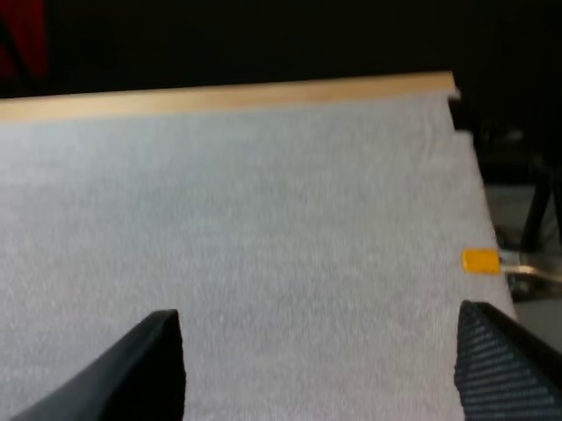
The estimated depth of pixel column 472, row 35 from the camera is 127.0 cm.
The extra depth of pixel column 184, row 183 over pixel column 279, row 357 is 18.0 cm.
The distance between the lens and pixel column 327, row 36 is 127.0 cm.
